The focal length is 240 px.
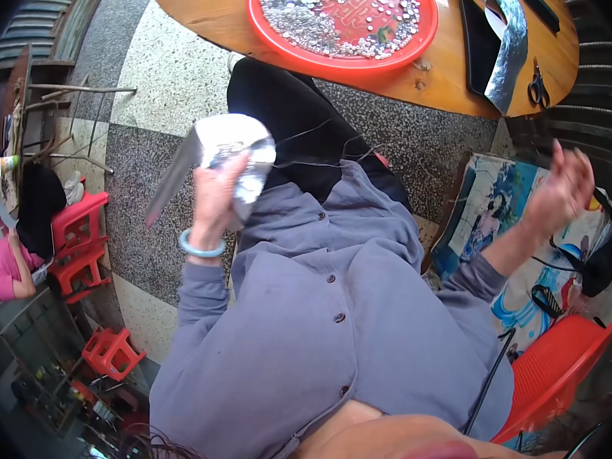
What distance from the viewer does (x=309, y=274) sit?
29.6 cm

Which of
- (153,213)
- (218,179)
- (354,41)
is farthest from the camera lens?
(153,213)

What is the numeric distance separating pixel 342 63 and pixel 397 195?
0.23 meters

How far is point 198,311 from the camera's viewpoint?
317 millimetres

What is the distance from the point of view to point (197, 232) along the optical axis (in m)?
0.29

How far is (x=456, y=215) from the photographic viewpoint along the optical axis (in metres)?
0.83

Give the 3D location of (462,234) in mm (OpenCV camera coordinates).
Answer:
(603, 19, 765)

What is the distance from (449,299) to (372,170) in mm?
245

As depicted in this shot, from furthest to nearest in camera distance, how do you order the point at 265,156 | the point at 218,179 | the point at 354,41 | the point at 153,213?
the point at 153,213 → the point at 265,156 → the point at 218,179 → the point at 354,41

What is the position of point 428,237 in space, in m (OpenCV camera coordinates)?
(0.578, 0.037, 1.010)

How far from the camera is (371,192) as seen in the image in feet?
1.09

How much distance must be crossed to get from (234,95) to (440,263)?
0.89m

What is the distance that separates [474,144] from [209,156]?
1.08m

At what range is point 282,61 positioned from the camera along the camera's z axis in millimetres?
224

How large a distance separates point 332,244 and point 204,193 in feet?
0.63

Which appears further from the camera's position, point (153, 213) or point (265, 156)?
point (153, 213)

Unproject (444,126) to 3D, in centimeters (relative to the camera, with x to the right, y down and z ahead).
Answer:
(60.2, -44.9, 82.2)

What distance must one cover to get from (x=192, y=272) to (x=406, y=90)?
1.243ft

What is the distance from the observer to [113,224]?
119.1 centimetres

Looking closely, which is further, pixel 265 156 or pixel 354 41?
pixel 265 156

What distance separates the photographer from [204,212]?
0.942 feet

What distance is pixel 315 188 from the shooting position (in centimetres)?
38.1

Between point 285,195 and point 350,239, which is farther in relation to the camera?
point 285,195
